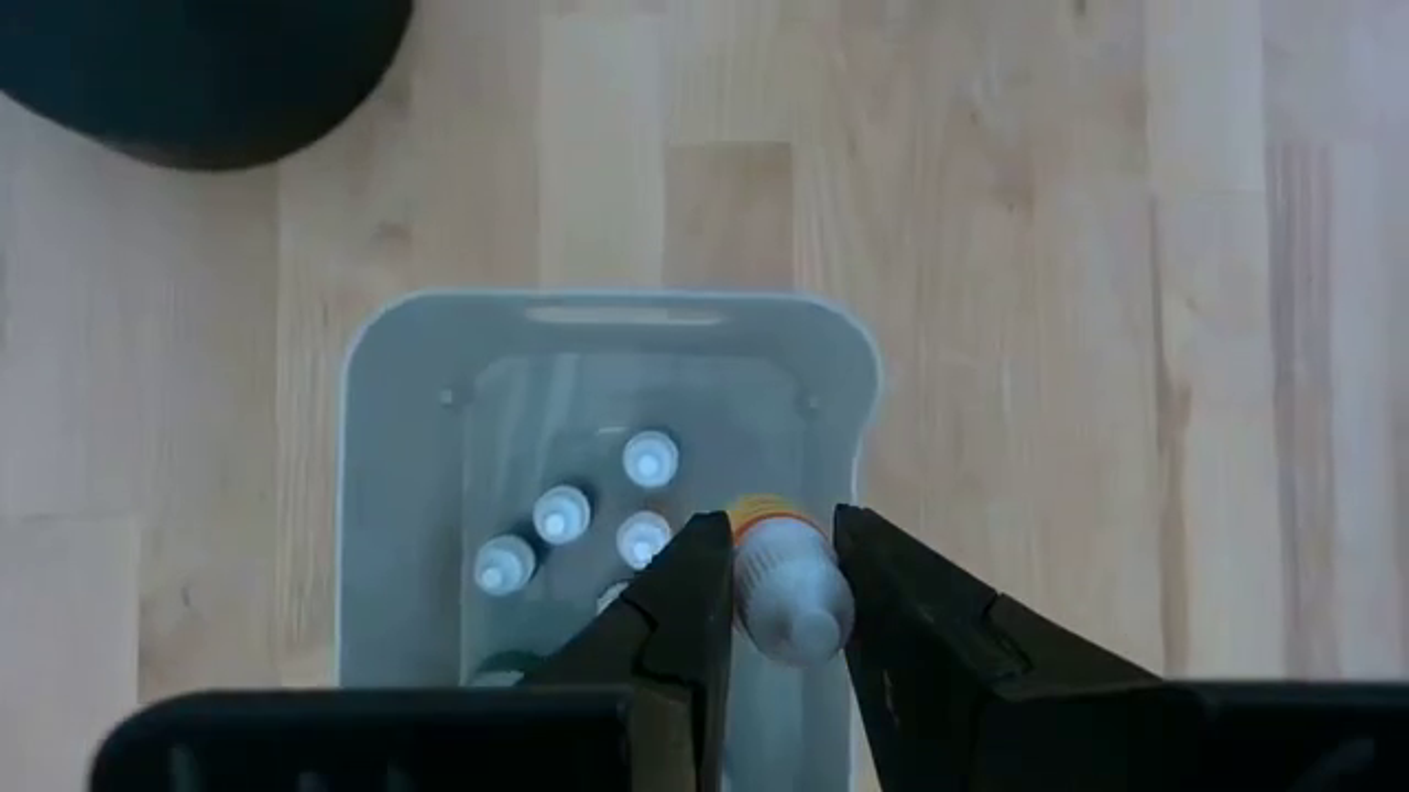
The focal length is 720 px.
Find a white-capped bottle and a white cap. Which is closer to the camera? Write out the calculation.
White-capped bottle: at (507, 562), depth ≈ 20.9 cm
White cap: at (648, 454), depth ≈ 23.0 cm
Comparison: 20.9 < 23.0
Closer: white-capped bottle
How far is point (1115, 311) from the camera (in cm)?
26.6
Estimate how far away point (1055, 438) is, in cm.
26.4
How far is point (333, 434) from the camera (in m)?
0.252
